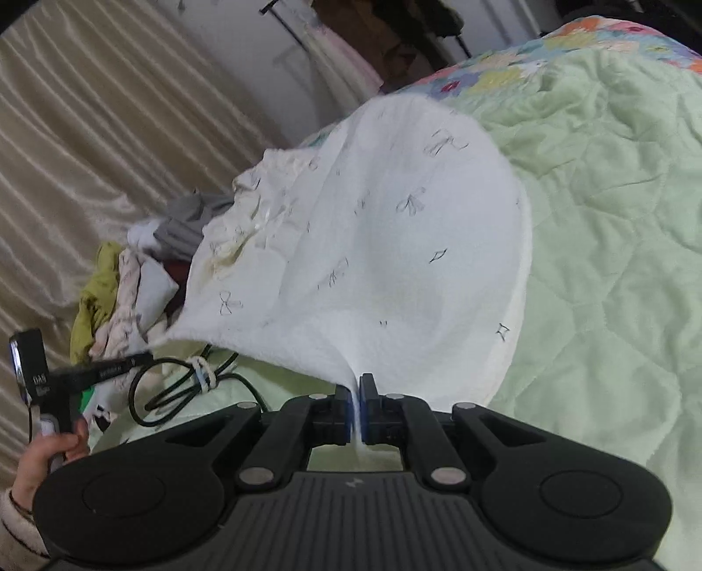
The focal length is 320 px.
What is the depth value of pixel <252, 117>?
=> 151.5 centimetres
Estimate the distance that separates pixel <526, 163> and pixel <206, 110>.
=> 163.1 centimetres
Pixel <226, 156> — depth?
=> 143.6 centimetres
